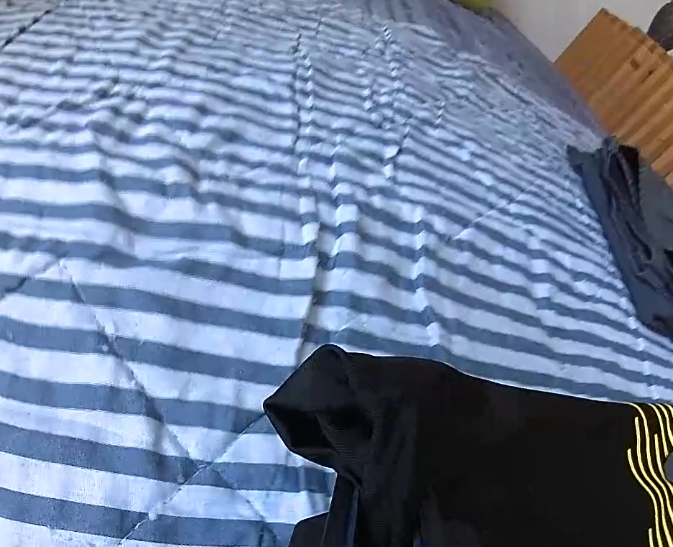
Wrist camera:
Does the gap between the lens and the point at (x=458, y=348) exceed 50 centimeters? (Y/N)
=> N
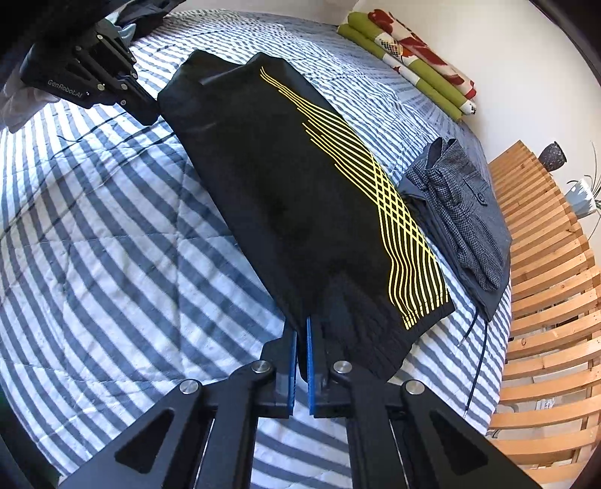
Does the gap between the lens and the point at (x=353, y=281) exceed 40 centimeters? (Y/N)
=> N
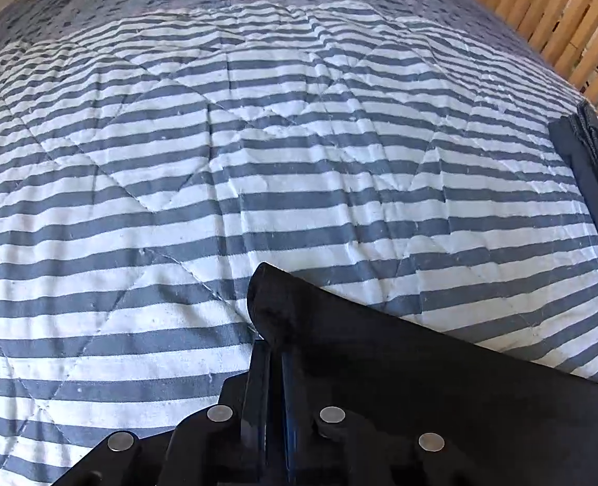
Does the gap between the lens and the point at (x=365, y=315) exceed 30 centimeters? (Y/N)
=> N
